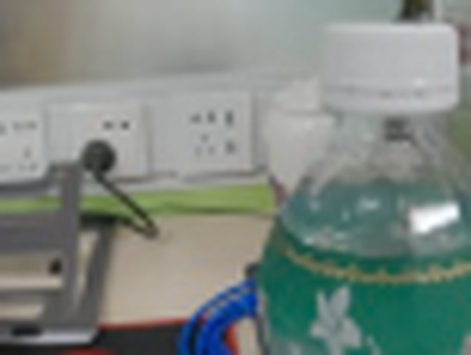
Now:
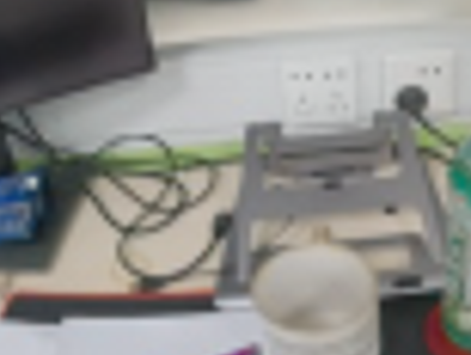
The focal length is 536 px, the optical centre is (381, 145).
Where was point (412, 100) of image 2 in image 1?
[98, 158]
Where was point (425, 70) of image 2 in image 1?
[111, 124]
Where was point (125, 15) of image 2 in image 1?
out of view
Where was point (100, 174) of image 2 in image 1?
out of view
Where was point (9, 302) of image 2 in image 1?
out of view
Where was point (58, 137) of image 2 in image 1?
out of view
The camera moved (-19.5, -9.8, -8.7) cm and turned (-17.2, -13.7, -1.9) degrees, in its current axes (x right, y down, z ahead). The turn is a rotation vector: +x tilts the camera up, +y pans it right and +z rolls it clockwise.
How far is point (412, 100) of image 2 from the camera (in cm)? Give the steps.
In image 1: (98, 158)
Lens distortion: too large to triangulate
Estimated depth: about 60.6 cm
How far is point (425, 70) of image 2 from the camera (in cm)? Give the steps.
In image 1: (111, 124)
Lens distortion: too large to triangulate
Estimated depth: about 60.2 cm
